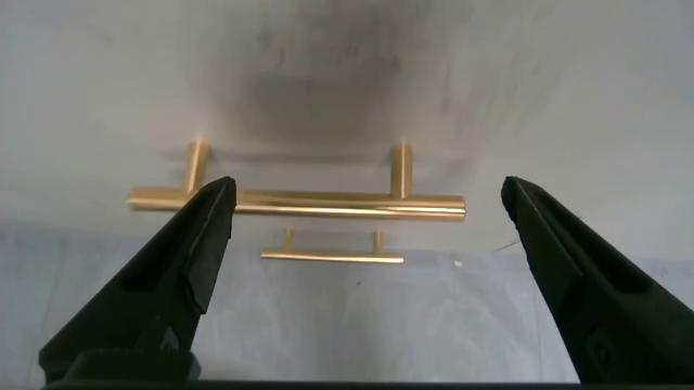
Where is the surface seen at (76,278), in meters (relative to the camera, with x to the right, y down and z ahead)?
(-0.473, 0.148, 0.611)

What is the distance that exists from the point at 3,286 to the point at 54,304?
106mm

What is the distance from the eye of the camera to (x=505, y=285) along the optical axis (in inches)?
22.28

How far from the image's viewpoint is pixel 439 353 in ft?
1.775

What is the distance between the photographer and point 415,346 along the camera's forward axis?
54.7 cm

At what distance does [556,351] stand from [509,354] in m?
0.072

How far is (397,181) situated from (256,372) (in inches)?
19.40

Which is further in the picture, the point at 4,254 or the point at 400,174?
the point at 4,254

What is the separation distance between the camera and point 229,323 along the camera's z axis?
574 millimetres

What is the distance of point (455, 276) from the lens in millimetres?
574

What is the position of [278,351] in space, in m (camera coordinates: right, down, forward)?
(-0.109, 0.250, 0.558)

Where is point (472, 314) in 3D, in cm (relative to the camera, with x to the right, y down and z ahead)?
(19.8, 19.0, 55.6)

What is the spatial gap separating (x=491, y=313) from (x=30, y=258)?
2.633ft

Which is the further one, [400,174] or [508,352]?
[508,352]

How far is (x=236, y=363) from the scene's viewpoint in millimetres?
556

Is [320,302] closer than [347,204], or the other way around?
[347,204]

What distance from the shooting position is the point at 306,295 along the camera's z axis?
0.581 metres

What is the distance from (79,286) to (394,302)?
54.2cm

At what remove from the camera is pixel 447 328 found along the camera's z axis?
1.808 feet

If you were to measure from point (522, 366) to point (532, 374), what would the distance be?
1.7cm

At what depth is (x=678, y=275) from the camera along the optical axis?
55.6 centimetres
